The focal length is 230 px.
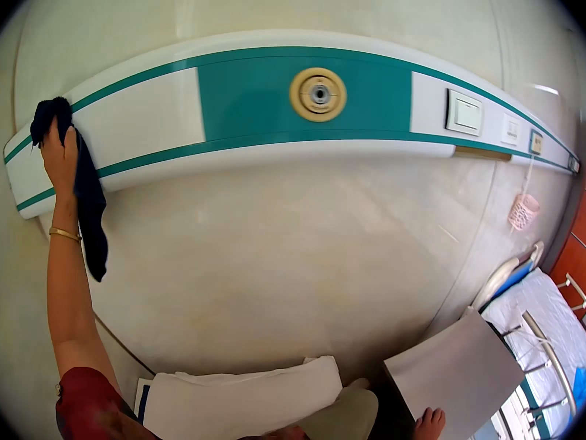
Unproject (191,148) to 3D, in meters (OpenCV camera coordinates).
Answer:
(-0.125, -0.089, 0.252)

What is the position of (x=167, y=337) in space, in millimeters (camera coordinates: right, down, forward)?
(-347, 326, 494)

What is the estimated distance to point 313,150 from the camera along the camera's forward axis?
0.32 meters

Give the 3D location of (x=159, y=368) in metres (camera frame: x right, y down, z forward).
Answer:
(-0.458, 0.513, 0.554)

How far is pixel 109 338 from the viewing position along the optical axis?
0.41 meters

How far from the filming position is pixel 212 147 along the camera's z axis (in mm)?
256

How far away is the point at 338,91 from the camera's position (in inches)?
9.66

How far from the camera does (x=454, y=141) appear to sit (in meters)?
0.31

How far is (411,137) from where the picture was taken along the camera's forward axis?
0.30 metres

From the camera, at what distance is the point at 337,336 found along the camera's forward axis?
2.064 ft

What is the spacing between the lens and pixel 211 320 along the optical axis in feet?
1.61

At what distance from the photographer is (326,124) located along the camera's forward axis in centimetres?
26.8
